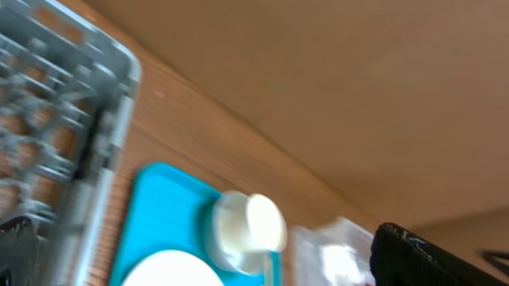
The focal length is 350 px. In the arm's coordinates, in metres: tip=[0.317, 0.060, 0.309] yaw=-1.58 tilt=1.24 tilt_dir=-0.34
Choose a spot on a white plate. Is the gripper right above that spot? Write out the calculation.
White plate: at (173, 278)
Where the gripper would land: below the image
Offset right in the image ≈ 0.235 m
Offset up in the image ≈ 0.068 m
Image right, in the arm's axes = (cos(yaw), sin(yaw)) = (cos(-1.58), sin(-1.58)) = (-0.009, -1.000)
Image up, in the arm's axes = (-sin(yaw), cos(yaw)) = (1.000, -0.009)
Move = offset right × image right + offset up × image up = 0.235 × (-0.009, -1.000) + 0.068 × (1.000, -0.009) = (0.066, -0.236) m
Target = tip + move = (0.317, 0.060) + (0.066, -0.236) = (0.383, -0.176) m
Length of the move = √(0.066² + (-0.236)²) = 0.245 m
Lined up (within 0.02 m)? 0.245 ≥ 0.02, so no
